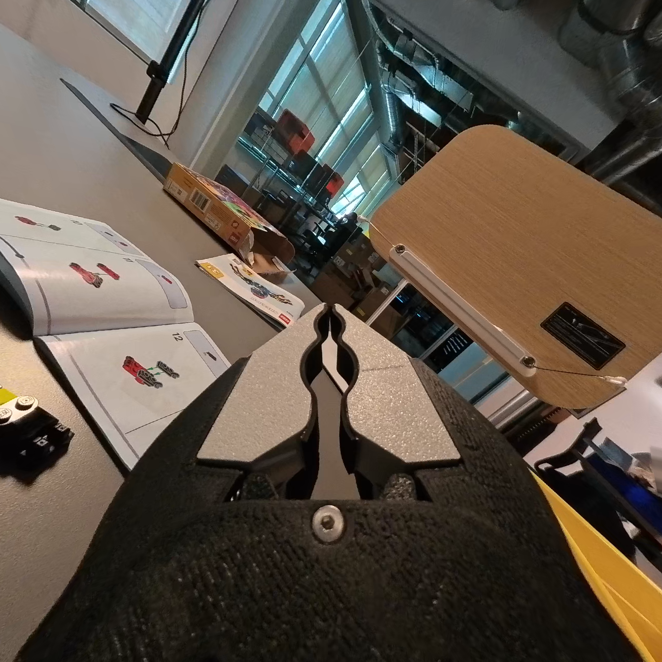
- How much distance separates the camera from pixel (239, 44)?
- 263 centimetres
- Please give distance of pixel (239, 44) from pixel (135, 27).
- 84 centimetres
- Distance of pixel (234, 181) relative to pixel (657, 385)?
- 596 centimetres
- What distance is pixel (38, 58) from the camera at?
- 48 centimetres
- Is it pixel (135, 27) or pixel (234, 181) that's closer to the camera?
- pixel (135, 27)
